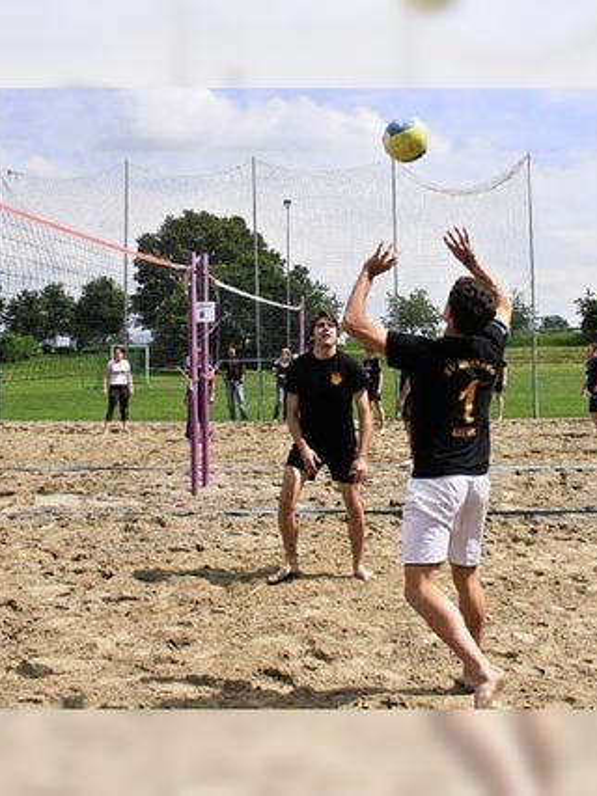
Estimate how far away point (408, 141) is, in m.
6.500
